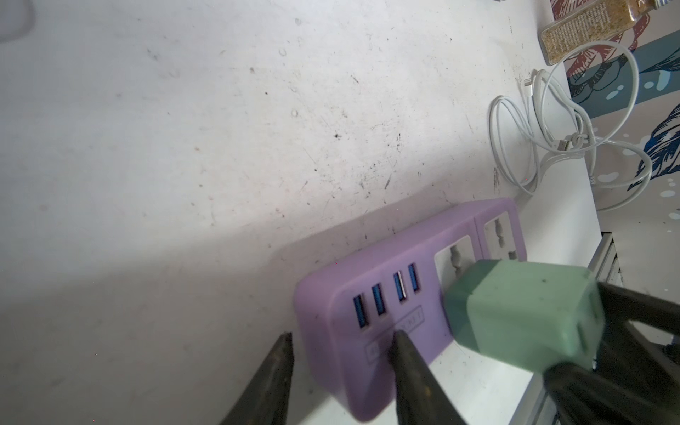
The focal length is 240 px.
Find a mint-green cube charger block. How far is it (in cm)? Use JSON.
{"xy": [525, 312], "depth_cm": 8.6}
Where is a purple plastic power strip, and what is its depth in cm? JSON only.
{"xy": [348, 331], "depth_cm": 8.5}
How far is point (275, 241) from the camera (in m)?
0.10
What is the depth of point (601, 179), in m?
0.47
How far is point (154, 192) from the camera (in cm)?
8.3
